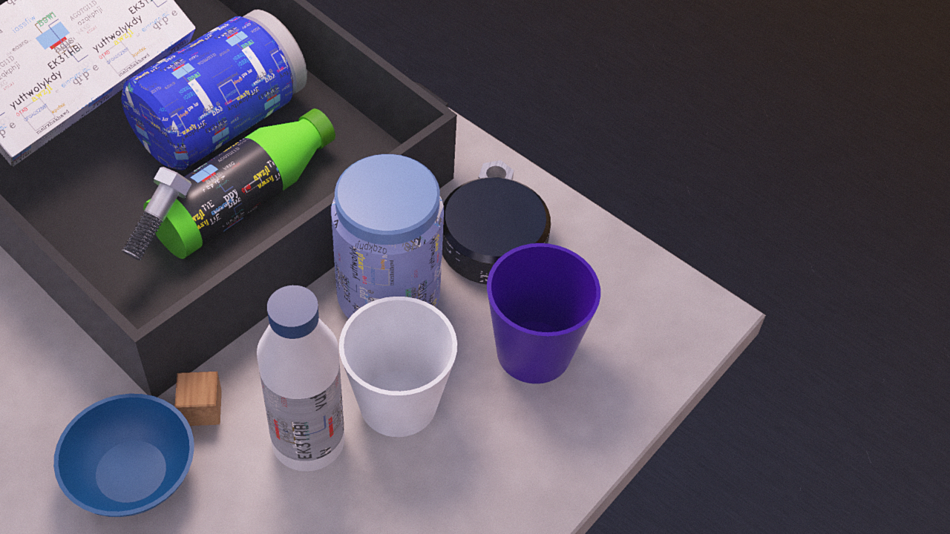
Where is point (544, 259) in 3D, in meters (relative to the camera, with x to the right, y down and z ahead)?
(0.049, -0.006, 0.903)

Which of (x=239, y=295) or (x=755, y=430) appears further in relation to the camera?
(x=755, y=430)

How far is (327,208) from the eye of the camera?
91.6 cm

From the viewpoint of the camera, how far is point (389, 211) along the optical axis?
85.4 cm

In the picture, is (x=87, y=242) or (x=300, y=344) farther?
(x=87, y=242)

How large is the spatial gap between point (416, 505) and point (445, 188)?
0.280 metres

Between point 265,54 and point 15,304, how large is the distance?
0.269 meters

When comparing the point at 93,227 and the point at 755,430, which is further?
the point at 755,430

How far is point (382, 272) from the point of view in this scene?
0.873m

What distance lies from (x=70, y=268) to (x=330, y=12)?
1721mm

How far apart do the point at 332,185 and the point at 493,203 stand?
13.8 cm

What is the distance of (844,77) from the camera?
8.126 ft

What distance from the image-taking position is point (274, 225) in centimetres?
99.3

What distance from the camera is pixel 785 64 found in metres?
2.490

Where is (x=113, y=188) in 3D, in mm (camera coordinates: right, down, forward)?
(-285, -62, 1007)

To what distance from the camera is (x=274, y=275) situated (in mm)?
918

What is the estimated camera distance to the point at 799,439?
1990 mm

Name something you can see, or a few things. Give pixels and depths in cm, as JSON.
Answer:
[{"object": "bowl", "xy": [124, 455], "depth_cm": 86.7}, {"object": "jar", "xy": [387, 232], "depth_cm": 84.5}]
